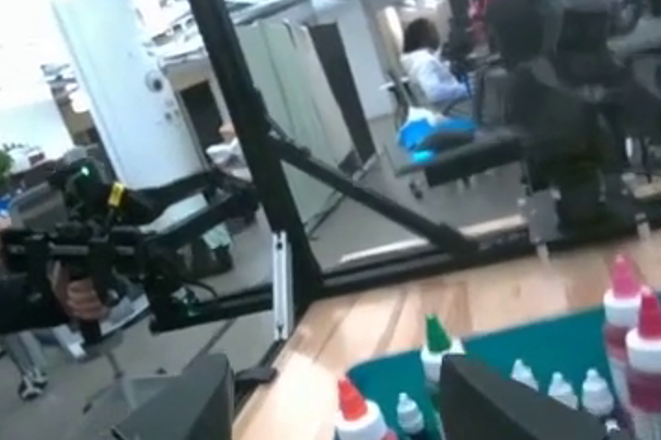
Q1. What depth would a depth sensor at the camera report for the tiny bottle at [413, 426]?
[a] 22.0 centimeters
[b] 5.8 centimeters
[c] 11.3 centimeters
[d] 43.0 centimeters
A1. d

Q2. What is the vertical displacement of the tiny bottle at [413, 426] from the gripper axis in the gripper's frame?
[a] 19.7 centimeters up
[b] 19.7 centimeters down
A2. b

Q3. left or right for the tiny bottle at [413, 426]
[a] left
[b] right
A3. b

